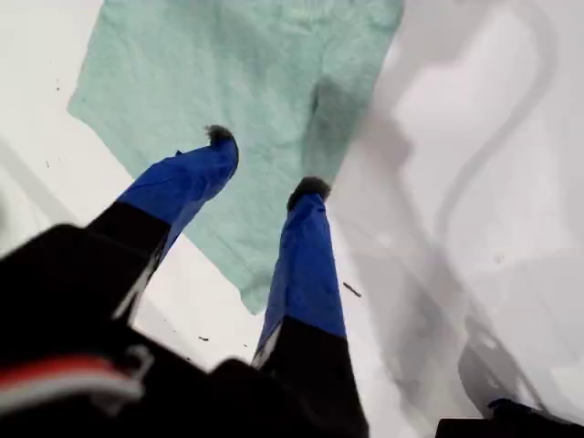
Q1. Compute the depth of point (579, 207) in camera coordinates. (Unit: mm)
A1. About 240 millimetres.

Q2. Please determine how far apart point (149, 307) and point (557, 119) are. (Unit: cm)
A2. The distance is about 34.5 centimetres.

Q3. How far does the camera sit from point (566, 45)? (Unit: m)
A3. Close to 0.229 metres.

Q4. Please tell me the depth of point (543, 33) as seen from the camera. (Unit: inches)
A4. About 9.1 inches.

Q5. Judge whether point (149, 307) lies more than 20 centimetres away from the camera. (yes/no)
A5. yes

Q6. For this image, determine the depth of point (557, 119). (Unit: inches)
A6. Close to 9.3 inches.

